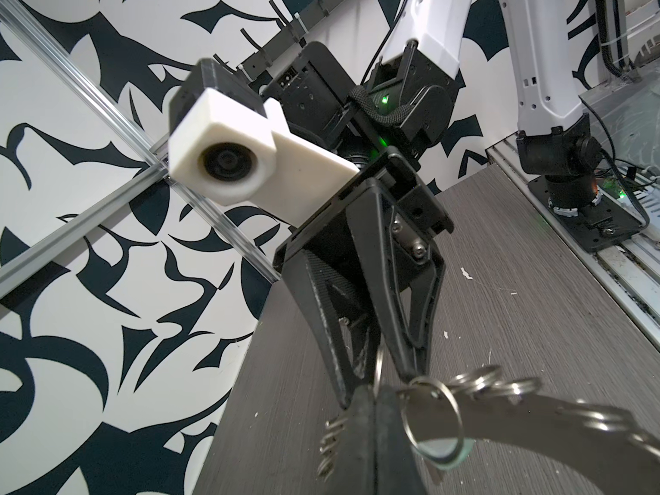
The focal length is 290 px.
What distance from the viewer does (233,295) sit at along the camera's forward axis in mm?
856

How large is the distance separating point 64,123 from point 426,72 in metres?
0.777

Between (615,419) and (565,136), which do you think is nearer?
(615,419)

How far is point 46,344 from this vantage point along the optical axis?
1.737 ft

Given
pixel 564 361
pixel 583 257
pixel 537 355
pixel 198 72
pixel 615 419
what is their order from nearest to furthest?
pixel 615 419 → pixel 198 72 → pixel 564 361 → pixel 537 355 → pixel 583 257

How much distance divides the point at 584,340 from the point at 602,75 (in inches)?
24.45

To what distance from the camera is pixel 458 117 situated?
65.5 cm

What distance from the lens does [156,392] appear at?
2.014 feet

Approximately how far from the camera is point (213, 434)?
2.154 feet

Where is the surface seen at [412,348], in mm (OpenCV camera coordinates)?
(33, 37, 112)

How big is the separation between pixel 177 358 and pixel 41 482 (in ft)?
0.749

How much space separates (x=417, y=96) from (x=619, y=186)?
0.391 meters

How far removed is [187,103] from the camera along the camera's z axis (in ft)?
0.390

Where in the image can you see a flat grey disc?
(553, 422)

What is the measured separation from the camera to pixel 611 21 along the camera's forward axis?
1.598ft

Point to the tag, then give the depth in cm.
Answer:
(442,459), 9.2 cm

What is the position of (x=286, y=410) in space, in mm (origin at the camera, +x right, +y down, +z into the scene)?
(-72, 269, 534)

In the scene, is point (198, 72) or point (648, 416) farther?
point (648, 416)

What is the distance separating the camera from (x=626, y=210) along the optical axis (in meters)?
0.345
